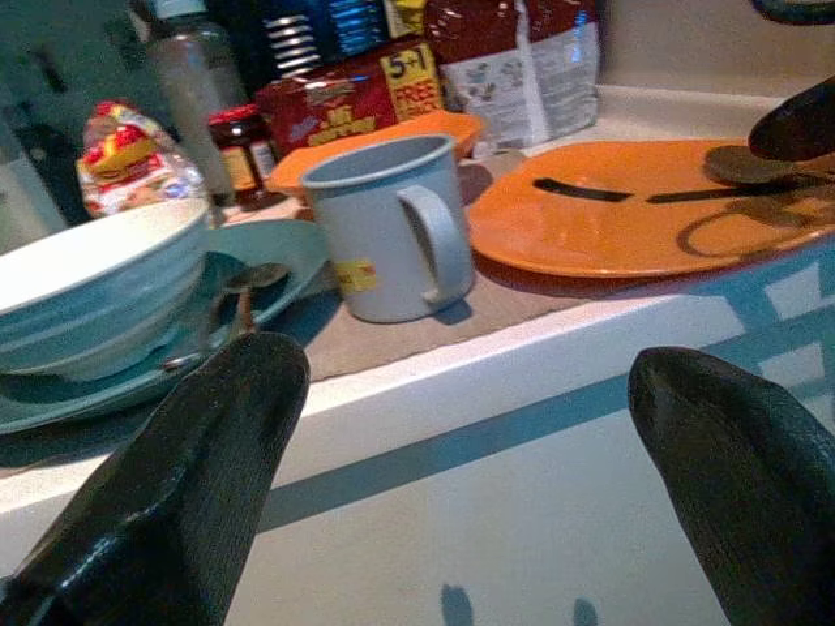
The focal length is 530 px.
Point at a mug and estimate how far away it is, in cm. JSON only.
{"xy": [389, 228], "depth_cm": 24.5}
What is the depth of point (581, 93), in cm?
53.3
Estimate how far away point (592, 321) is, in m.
0.239
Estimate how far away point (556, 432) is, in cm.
28.2
